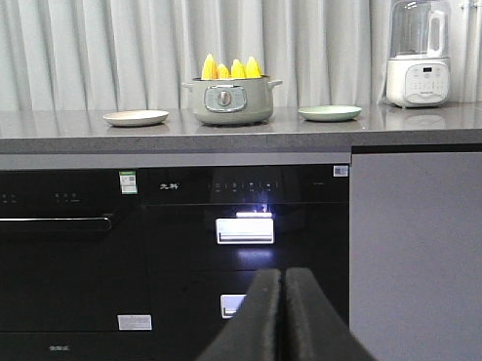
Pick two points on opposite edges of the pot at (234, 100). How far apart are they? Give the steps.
Physical span ~ 24.2 cm
Opposite edges: (192, 102), (272, 99)
Span in pixels = sqrt((272 - 192)**2 + (102 - 99)**2) = 80 px
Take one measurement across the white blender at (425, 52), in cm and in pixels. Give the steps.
Physical span ~ 21.2 cm
Opposite edges: (390, 52), (448, 52)
Span in pixels = 448 - 390 = 58 px
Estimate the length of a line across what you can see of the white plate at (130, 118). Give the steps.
Physical span ~ 18.4 cm
Opposite edges: (103, 118), (165, 118)
Span in pixels = 165 - 103 = 62 px
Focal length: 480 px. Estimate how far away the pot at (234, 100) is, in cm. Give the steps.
Distance = focal length * physical span / span in pixels = 480 * 24.2 / 80 = 145.2 cm
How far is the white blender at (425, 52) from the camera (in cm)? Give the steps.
Distance = focal length * physical span / span in pixels = 480 * 21.2 / 58 = 175.4 cm
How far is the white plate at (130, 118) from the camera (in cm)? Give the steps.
Distance = focal length * physical span / span in pixels = 480 * 18.4 / 62 = 142.5 cm
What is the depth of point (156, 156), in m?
1.33
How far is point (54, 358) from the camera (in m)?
1.52
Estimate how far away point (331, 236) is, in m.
1.35
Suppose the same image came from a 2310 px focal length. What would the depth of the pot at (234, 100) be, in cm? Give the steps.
Distance = focal length * physical span / span in pixels = 2310 * 24.2 / 80 = 698.8 cm
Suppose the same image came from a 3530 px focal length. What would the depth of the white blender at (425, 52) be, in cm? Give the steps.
Distance = focal length * physical span / span in pixels = 3530 * 21.2 / 58 = 1290.3 cm
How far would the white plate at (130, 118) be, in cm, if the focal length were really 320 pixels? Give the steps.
Distance = focal length * physical span / span in pixels = 320 * 18.4 / 62 = 95.0 cm
